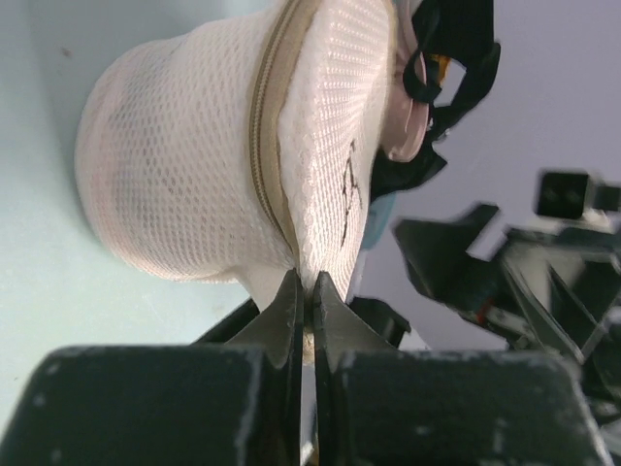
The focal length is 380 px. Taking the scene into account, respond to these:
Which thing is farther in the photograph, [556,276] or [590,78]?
[590,78]

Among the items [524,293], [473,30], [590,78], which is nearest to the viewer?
[524,293]

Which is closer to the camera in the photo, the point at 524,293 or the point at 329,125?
the point at 329,125

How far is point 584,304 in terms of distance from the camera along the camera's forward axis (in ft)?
0.773

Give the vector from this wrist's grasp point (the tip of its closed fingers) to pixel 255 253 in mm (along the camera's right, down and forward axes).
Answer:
(-22, -10, 7)

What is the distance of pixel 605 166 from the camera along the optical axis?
588mm

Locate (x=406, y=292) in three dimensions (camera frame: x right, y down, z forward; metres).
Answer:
(0.203, 0.124, 0.833)

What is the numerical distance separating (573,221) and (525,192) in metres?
0.389

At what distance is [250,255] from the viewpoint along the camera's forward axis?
0.520 feet

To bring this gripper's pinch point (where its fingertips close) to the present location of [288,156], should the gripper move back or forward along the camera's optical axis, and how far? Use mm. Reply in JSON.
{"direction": "back", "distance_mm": 22}

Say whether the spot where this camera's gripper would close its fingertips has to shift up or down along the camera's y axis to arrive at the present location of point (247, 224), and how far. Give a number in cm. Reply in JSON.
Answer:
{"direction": "up", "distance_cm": 2.2}

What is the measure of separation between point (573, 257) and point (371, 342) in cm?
21.3

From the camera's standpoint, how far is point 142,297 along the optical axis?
0.935 ft

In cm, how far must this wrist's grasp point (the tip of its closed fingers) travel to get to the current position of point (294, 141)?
5.5

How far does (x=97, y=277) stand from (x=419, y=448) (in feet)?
0.857

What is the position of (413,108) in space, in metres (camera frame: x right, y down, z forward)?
(0.098, -0.125, 0.370)

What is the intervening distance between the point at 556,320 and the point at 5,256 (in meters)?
0.311

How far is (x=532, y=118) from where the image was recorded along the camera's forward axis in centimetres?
61.2

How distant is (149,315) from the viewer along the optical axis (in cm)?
29.8

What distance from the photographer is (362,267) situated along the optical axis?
2.760ft

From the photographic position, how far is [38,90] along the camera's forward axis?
182 millimetres

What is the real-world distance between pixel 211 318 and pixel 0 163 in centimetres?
23.6

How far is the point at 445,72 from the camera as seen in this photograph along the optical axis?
1.788 ft

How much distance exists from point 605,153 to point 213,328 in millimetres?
628

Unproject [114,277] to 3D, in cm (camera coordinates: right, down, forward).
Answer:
(-13.5, 2.8, 25.6)

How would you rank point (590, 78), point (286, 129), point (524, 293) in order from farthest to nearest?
point (590, 78), point (524, 293), point (286, 129)

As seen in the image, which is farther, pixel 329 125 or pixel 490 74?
pixel 490 74
